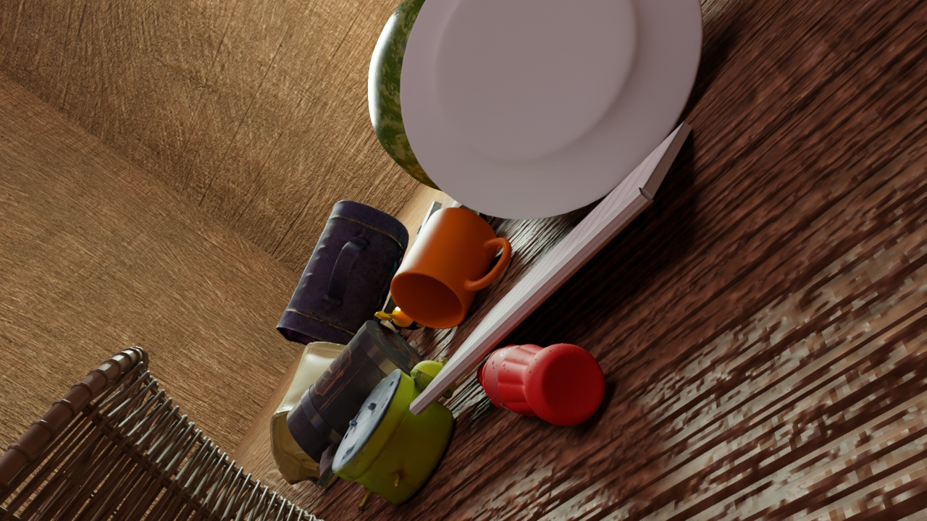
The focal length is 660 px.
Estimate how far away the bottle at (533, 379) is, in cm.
34.7
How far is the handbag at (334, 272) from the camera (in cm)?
97.0
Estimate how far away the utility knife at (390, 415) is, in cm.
63.1
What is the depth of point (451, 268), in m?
0.605
